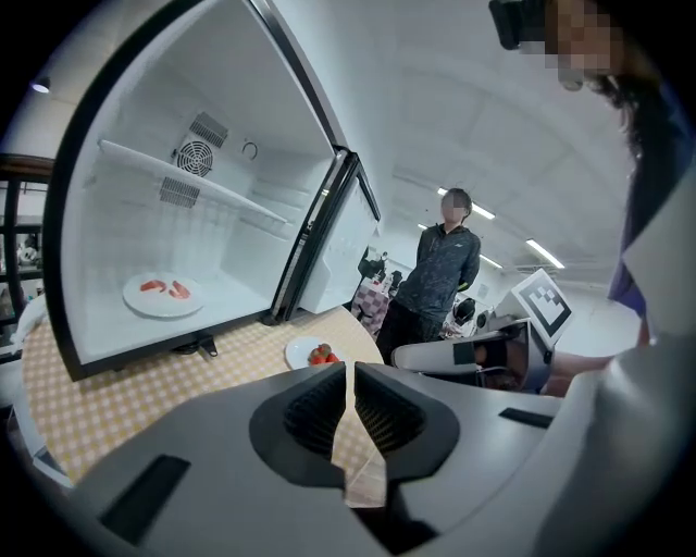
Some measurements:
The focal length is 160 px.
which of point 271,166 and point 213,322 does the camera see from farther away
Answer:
point 271,166
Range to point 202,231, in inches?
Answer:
12.7 inches
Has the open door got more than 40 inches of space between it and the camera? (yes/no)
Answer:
no
